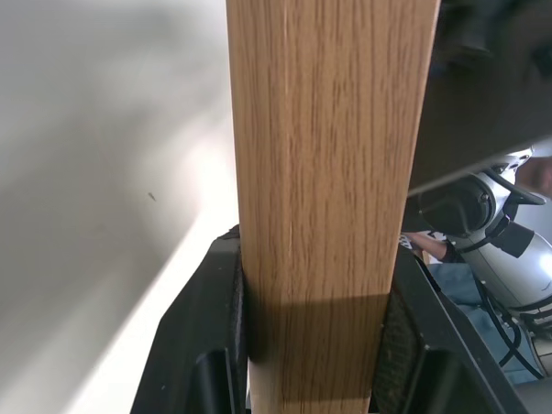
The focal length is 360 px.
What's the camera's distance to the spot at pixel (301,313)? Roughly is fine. 68 millimetres
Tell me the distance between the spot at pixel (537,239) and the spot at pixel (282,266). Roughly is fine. 346 millimetres
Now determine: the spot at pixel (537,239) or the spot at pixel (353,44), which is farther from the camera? the spot at pixel (537,239)
